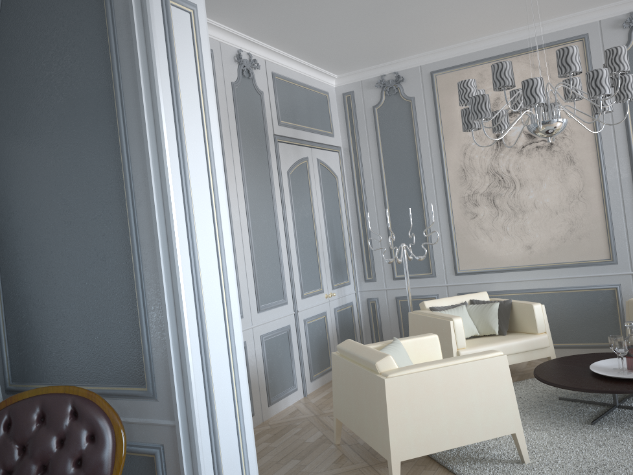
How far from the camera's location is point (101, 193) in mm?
2043

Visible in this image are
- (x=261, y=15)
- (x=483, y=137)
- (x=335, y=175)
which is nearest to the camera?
(x=261, y=15)

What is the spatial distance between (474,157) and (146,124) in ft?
12.0

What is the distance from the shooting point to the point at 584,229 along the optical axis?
4.63 meters

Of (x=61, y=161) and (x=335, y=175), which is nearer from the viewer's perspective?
(x=61, y=161)

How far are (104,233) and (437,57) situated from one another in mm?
3895

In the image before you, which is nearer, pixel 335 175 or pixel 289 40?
pixel 289 40

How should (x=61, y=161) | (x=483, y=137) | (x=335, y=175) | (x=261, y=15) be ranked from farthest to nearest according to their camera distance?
(x=335, y=175) > (x=483, y=137) > (x=261, y=15) > (x=61, y=161)

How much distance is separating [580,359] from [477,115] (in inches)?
68.9

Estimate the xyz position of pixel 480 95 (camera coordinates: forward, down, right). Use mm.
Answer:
(3272, -813, 939)

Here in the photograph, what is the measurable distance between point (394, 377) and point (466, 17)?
2.94 metres

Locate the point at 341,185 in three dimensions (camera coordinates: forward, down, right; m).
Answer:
(5.51, -0.51, 0.24)

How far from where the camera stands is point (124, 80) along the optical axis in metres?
1.96

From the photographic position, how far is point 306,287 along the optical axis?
471 cm

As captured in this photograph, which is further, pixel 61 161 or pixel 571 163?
pixel 571 163

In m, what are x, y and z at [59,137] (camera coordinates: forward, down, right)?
(2.13, -0.37, -0.96)

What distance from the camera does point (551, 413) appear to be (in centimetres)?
346

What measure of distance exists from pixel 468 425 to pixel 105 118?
210 centimetres

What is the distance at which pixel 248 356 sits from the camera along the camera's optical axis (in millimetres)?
3923

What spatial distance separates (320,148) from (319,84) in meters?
0.62

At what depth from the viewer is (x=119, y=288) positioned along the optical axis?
203cm

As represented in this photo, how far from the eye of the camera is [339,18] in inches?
159

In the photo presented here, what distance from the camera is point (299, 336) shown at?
452cm
